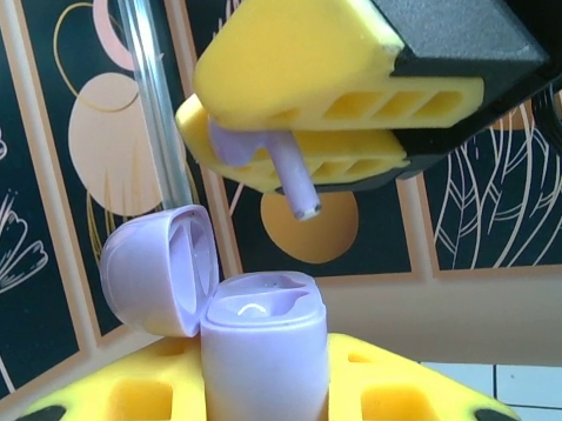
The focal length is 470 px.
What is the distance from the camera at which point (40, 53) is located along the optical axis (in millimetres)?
662

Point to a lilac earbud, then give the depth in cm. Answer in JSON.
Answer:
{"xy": [287, 175], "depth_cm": 9.7}

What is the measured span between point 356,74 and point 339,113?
0.045 ft

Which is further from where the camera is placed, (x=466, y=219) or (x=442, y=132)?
(x=466, y=219)

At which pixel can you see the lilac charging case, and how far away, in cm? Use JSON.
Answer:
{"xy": [266, 373], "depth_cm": 6.6}

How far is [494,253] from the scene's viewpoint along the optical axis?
0.693 m

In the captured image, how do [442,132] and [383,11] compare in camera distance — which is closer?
[383,11]

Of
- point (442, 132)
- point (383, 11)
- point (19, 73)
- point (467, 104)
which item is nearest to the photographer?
point (383, 11)

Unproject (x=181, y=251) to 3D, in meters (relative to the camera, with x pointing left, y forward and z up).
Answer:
(0.017, 0.079, -0.007)

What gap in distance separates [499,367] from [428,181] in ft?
0.891

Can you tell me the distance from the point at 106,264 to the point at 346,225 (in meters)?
0.716

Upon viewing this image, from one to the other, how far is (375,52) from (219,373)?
60mm

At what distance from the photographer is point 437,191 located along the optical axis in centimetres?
70.7

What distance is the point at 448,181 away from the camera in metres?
0.697

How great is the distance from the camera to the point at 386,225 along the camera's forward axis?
0.750m

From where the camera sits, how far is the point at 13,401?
1.895 feet

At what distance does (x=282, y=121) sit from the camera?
0.308ft

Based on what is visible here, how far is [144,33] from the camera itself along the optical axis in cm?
82.9

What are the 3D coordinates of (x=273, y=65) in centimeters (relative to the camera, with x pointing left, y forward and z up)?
(0.1, 8.8, 2.8)
